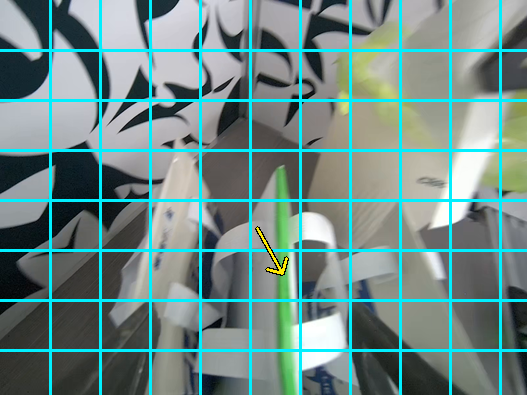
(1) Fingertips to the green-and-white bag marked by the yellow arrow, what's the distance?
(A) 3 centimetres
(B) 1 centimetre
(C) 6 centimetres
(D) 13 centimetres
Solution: C
